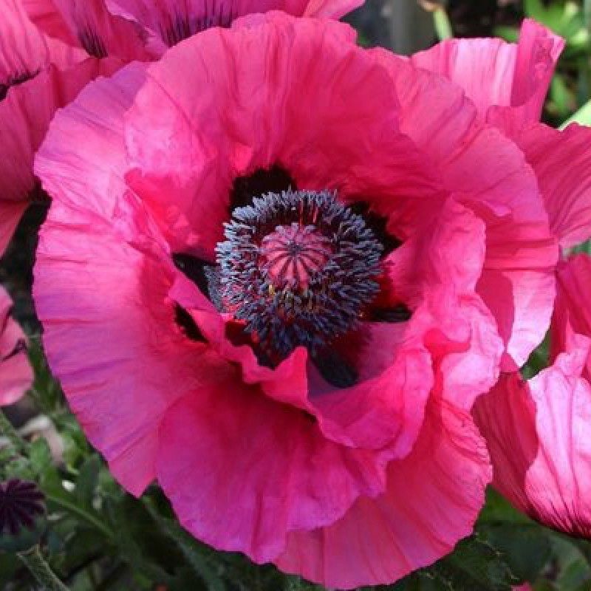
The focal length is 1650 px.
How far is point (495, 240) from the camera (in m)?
0.419
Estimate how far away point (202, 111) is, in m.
0.423
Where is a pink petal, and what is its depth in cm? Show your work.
Location: (108, 287)
Edges: (81, 94), (137, 493)
Size in pixels = √((137 − 81)² + (493 − 94)²) = 403 px
Actual size ≈ 10.0 cm
Depth = focal length × actual size / size in pixels = 1650 × 10.0 / 403 = 40.9 cm
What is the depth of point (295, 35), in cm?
41.3
